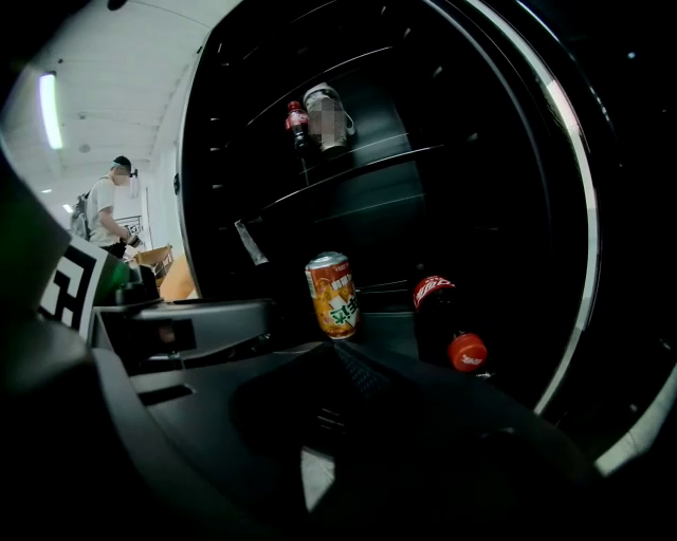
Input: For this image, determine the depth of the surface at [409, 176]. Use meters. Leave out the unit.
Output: 0.301
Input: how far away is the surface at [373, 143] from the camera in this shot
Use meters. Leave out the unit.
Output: 0.311
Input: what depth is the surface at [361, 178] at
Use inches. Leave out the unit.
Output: 13.5
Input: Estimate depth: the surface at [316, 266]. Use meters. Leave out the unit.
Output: 0.198
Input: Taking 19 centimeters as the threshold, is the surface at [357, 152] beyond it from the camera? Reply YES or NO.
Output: YES
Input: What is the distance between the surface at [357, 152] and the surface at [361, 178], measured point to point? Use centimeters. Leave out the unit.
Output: 6.6
